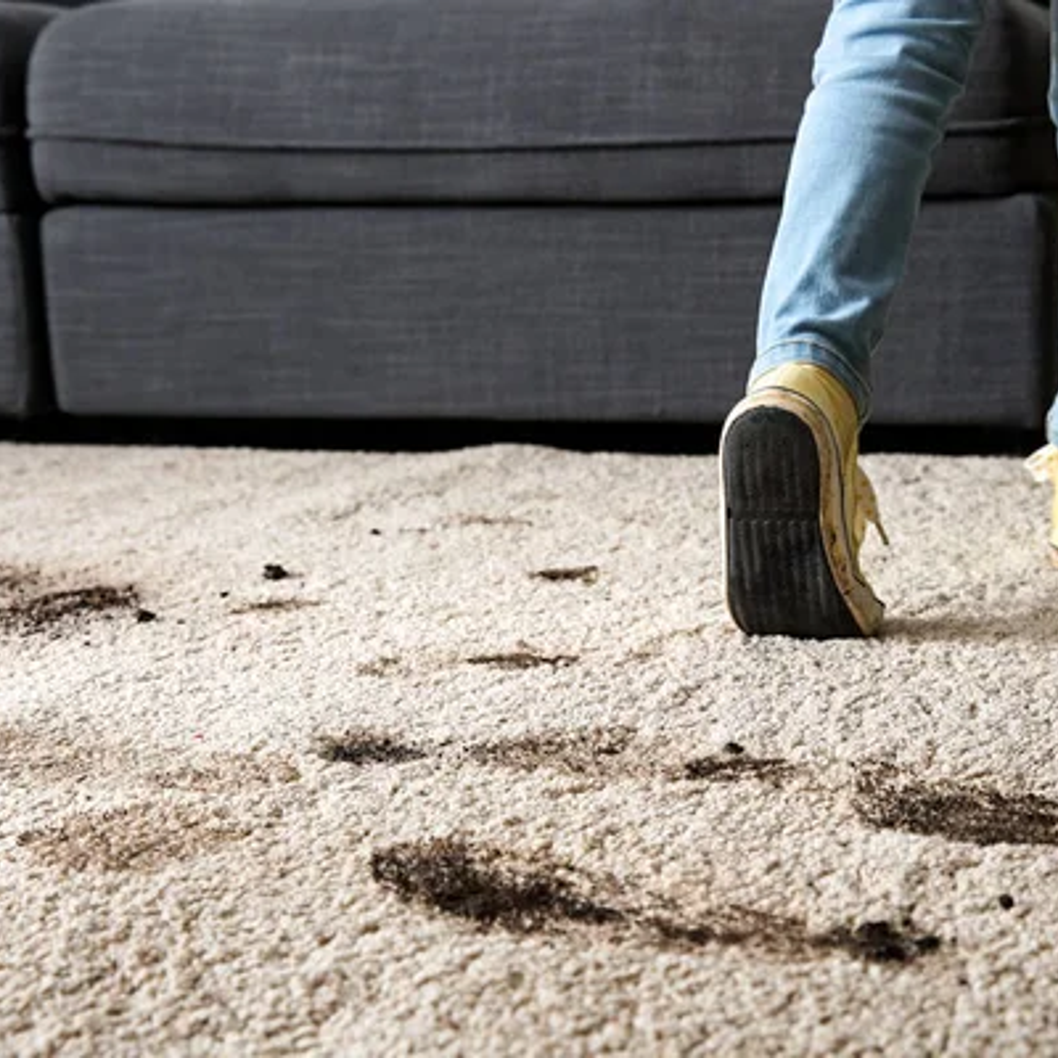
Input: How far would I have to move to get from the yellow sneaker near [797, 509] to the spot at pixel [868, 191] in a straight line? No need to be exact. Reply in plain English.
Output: Straight line: 0.2 metres.
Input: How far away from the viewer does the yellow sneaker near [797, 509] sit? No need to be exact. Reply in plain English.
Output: Close to 1.9 metres.
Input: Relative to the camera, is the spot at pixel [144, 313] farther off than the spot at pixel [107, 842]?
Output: Yes.
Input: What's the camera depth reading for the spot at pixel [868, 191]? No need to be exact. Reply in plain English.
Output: 1.9 metres from the camera.
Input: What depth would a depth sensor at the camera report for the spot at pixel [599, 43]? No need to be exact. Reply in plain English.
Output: 2.7 metres, roughly.
